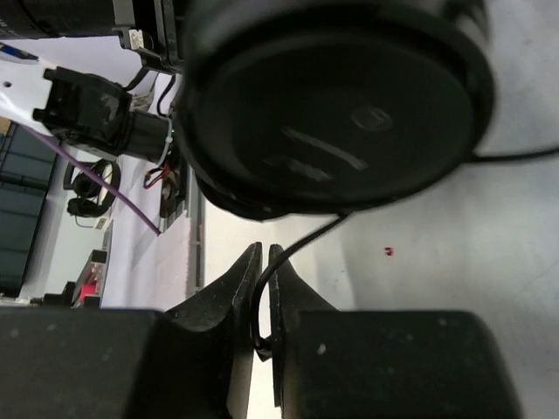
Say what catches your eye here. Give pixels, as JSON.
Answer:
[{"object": "round earcup", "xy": [332, 105]}, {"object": "cord", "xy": [307, 239]}]

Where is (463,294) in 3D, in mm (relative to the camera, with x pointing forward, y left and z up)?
(116, -63, -27)

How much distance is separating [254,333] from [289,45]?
0.220ft

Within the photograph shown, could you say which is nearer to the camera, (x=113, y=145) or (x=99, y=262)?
(x=113, y=145)

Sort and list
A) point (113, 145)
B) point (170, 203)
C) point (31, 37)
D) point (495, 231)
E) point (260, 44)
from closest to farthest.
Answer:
point (260, 44) < point (495, 231) < point (31, 37) < point (113, 145) < point (170, 203)

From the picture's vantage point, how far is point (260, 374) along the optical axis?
0.346 feet

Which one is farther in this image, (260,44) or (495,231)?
(495,231)

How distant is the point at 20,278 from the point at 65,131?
233.1 cm

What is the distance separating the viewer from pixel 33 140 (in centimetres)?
227.4

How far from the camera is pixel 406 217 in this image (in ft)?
0.464

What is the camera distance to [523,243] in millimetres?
104

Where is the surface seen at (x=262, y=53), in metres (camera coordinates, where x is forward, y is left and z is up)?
(0.065, 0.003, 0.031)

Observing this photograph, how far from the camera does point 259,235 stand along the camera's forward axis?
0.237m

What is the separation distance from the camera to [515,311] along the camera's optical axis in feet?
0.335

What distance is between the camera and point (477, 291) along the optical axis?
0.112 m

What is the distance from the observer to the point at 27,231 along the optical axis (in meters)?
2.197

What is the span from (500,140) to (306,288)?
85mm

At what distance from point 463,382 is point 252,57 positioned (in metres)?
0.061
